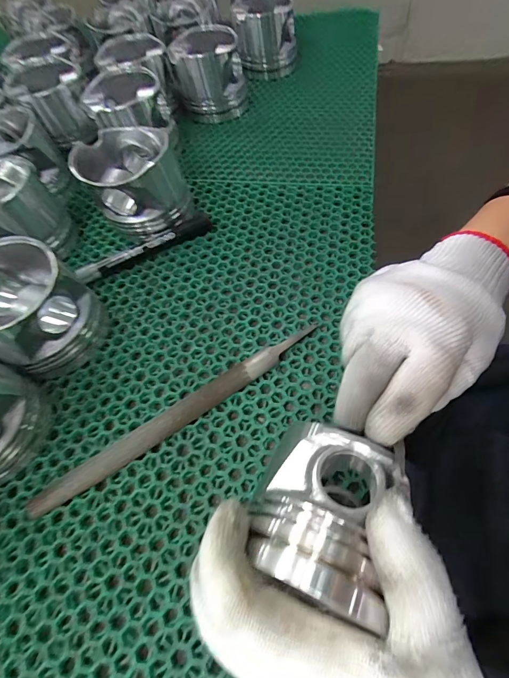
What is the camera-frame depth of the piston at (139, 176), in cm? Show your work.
Opposite edges: (104, 129), (159, 233)
Physical span parallel to the image plane ≈ 11.8 cm
Span in pixels = √((159 − 104)² + (233 − 129)²) = 118 px
Focal length ≈ 350 px
Depth = focal length × physical span / span in pixels = 350 × 11.8 / 118 = 35.0 cm
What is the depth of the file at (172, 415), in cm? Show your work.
Opposite edges: (27, 515), (318, 326)
Physical span parallel to the image plane ≈ 26.7 cm
Span in pixels = √((318 − 27)² + (515 − 326)²) = 347 px
Depth = focal length × physical span / span in pixels = 350 × 26.7 / 347 = 26.9 cm
